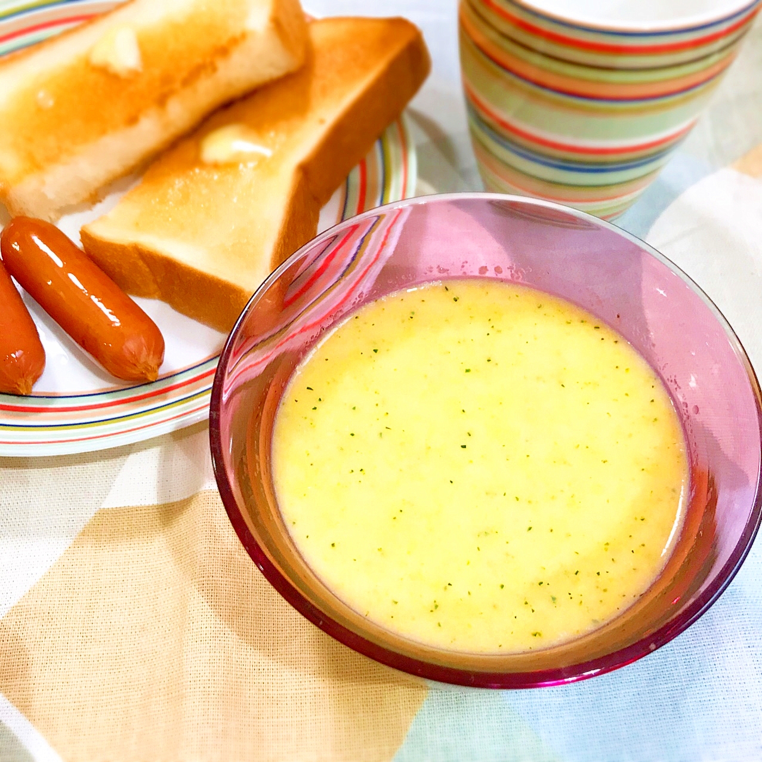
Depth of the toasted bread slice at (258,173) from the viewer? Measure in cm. 32.2 cm.
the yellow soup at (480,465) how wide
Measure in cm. 10.2 cm.
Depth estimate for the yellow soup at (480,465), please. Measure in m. 0.273 m.
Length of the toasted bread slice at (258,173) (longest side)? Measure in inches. 4.4 in.
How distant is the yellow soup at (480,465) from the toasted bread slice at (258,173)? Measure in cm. 11.1 cm.
